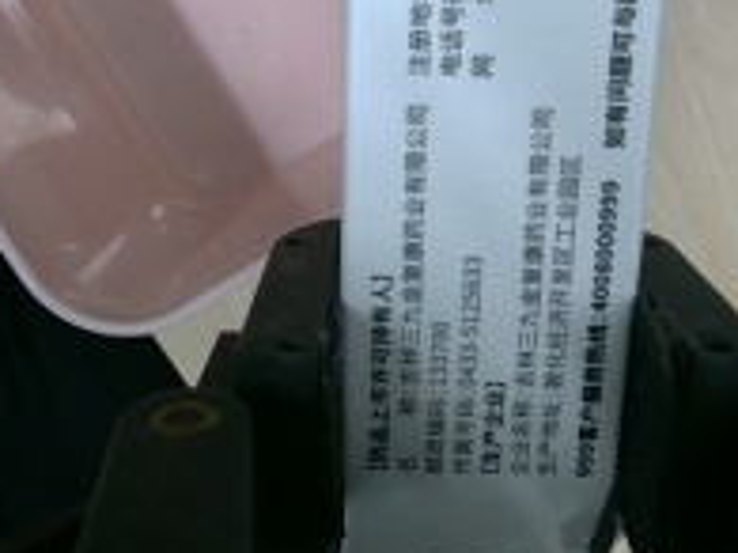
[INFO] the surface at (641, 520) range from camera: 8.2 cm
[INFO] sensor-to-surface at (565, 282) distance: 8.3 cm
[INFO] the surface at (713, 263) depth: 32.5 cm
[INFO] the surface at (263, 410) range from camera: 7.6 cm
